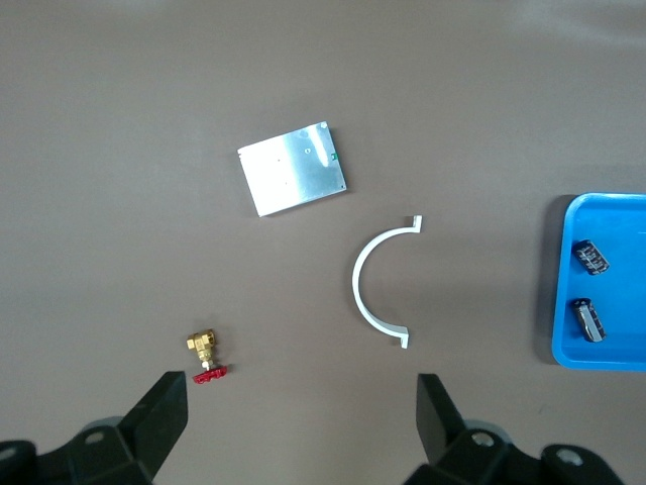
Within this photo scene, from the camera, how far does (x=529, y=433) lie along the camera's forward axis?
0.628 metres

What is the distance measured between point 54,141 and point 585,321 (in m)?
0.842

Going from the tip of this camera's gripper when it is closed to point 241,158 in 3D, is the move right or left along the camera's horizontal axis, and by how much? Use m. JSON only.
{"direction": "left", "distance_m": 0.108}

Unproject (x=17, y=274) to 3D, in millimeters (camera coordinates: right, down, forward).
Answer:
(-482, 43, 605)

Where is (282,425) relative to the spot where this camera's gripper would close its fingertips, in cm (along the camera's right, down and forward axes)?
(-6.1, 22.7, 46.6)

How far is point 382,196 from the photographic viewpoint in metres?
0.588

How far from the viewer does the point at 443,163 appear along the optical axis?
582mm

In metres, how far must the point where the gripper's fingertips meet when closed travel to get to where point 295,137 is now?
0.435

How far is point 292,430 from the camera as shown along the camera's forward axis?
631 millimetres

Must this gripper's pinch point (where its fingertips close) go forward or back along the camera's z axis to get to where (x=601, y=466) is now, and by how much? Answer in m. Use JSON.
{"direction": "back", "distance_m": 0.071}

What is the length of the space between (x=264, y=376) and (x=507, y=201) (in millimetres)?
462

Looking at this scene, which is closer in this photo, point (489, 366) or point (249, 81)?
point (249, 81)

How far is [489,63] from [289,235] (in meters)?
0.388

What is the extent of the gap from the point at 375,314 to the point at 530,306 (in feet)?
0.790

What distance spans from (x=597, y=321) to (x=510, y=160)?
274mm

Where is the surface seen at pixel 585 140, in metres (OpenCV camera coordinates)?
(0.386, -0.157, 0.576)

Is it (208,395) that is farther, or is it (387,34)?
(208,395)

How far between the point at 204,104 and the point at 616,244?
656mm

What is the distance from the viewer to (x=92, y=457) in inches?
3.86

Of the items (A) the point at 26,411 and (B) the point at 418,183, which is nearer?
(B) the point at 418,183

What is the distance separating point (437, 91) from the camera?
0.571 meters

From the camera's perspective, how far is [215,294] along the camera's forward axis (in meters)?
0.608

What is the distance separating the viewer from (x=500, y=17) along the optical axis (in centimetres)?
55.9

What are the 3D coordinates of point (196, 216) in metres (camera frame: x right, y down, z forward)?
(-0.198, -0.046, 0.594)

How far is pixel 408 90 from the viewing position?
57.1cm
